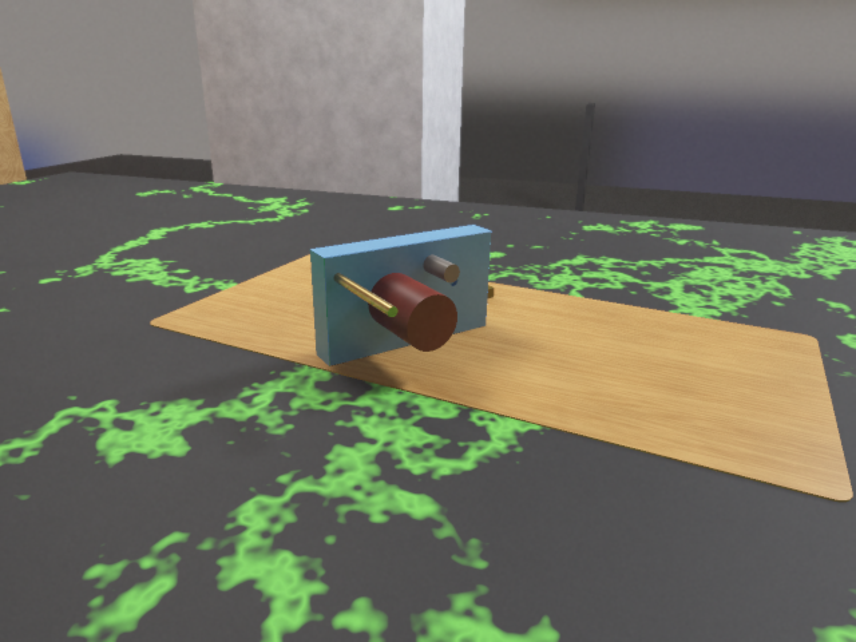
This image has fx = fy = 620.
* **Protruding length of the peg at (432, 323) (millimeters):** 47 millimeters
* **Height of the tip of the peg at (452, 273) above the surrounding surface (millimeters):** 24 millimeters
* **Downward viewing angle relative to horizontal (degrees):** 23°
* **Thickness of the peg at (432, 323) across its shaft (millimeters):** 35 millimeters
